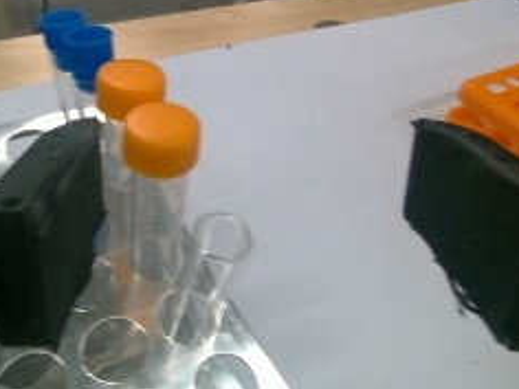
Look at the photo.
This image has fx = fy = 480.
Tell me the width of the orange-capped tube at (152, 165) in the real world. 0.8 inches
